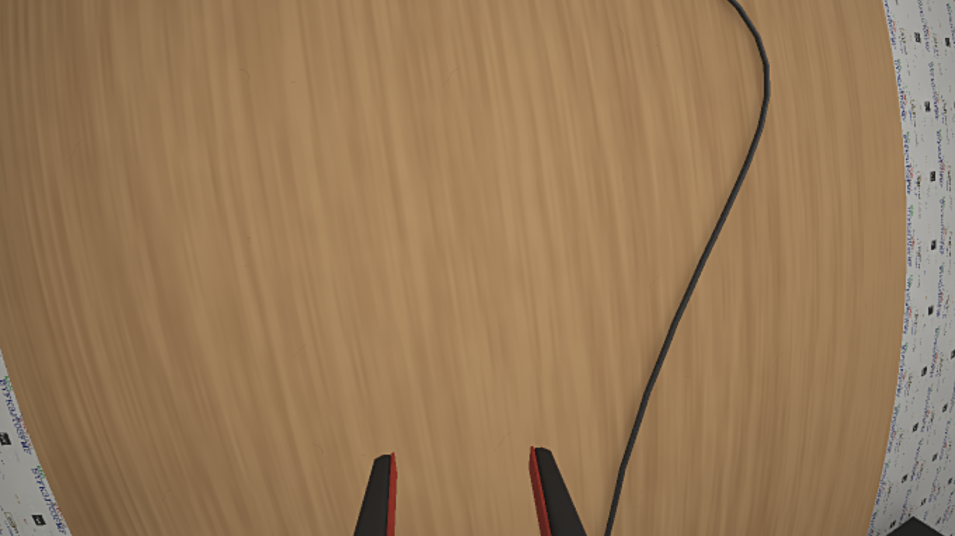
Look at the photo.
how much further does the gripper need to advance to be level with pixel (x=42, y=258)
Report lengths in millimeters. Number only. 88
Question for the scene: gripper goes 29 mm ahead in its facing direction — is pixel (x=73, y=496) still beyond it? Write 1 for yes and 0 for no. 1
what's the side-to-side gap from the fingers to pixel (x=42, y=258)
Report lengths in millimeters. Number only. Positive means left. +181
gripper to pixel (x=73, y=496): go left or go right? left
